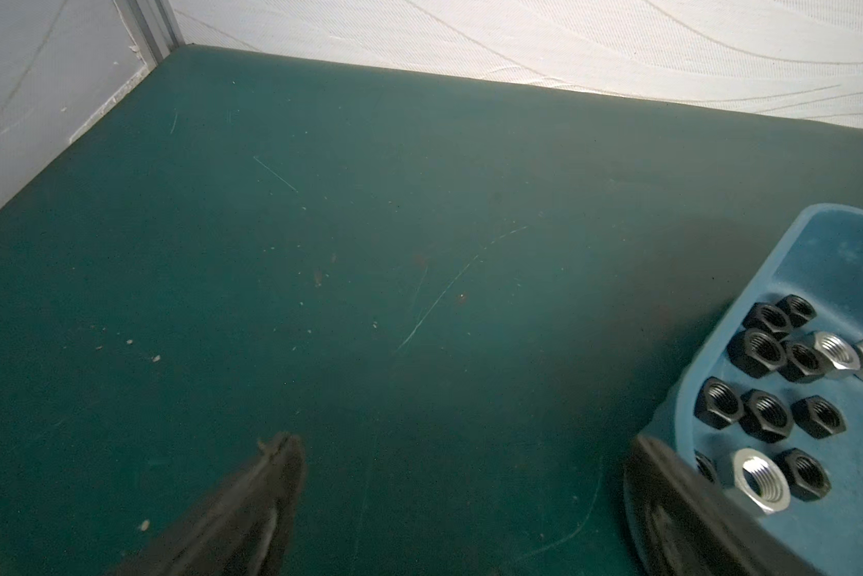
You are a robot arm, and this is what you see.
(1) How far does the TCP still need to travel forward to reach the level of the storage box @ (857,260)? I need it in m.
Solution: 0.125 m
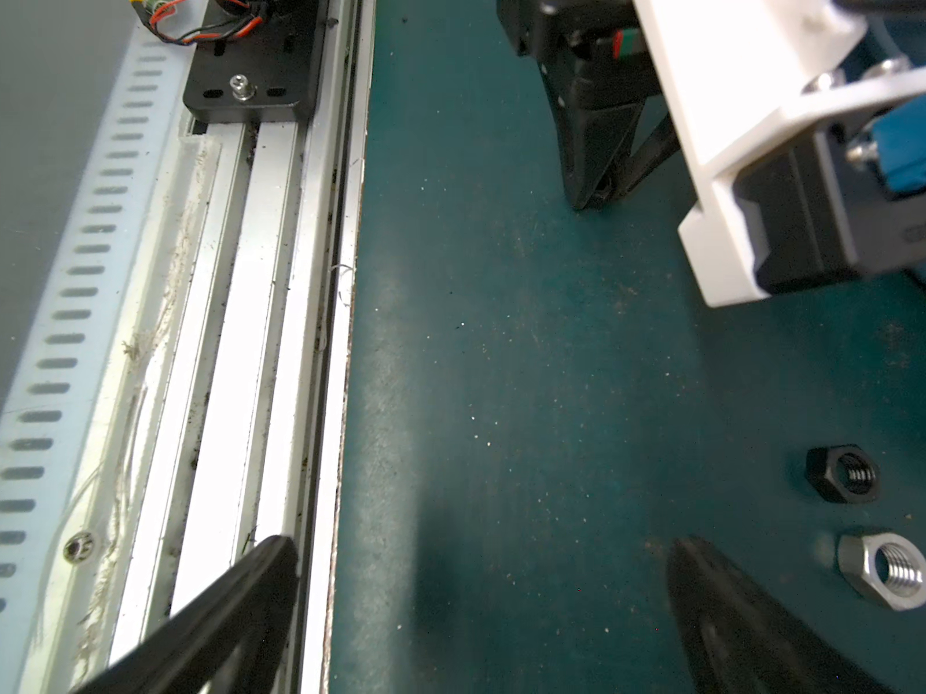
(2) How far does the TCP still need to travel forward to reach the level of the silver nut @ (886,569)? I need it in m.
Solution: 0.042 m
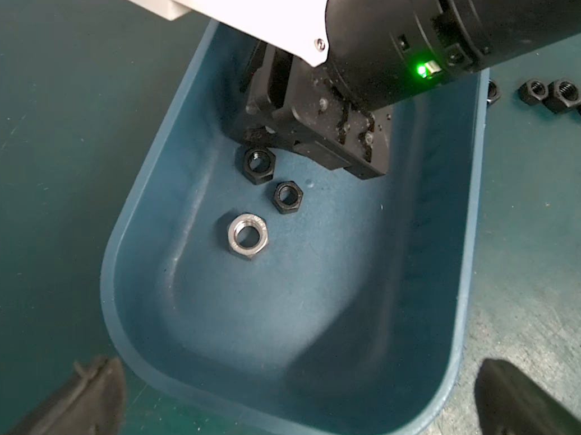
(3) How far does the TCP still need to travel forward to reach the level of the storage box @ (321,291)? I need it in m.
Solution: 0.109 m
